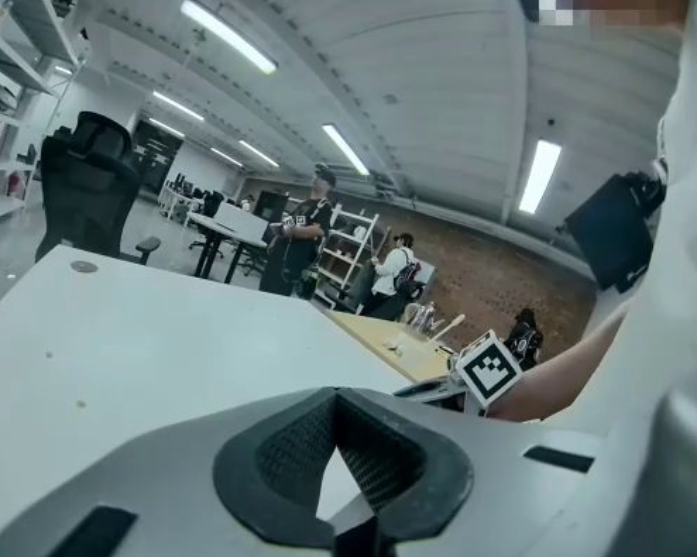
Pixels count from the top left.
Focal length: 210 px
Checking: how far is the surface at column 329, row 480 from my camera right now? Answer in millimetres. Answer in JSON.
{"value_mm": 178}

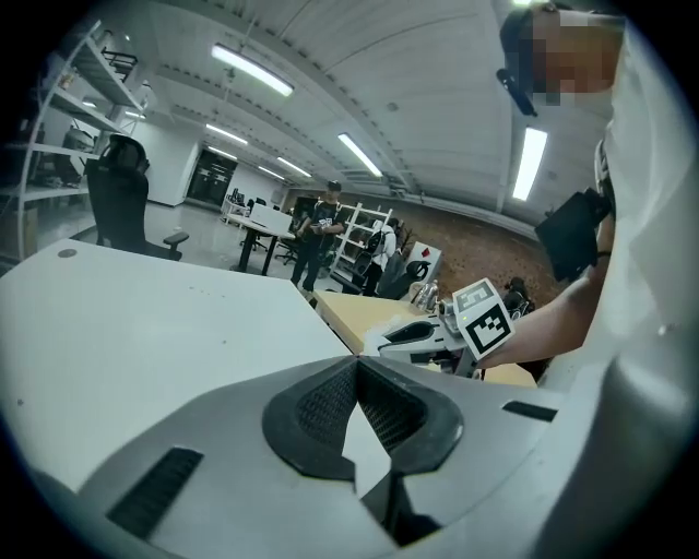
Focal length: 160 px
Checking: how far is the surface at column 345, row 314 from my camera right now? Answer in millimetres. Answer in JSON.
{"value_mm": 555}

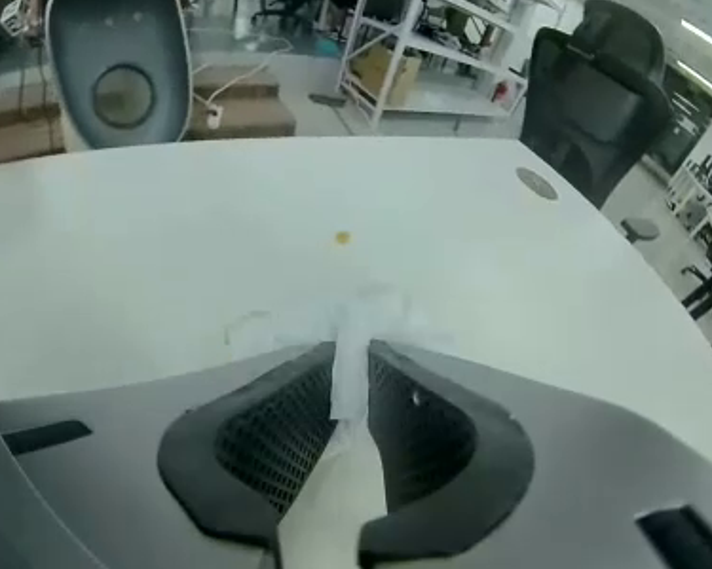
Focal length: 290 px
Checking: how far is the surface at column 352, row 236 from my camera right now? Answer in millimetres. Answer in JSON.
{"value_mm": 165}

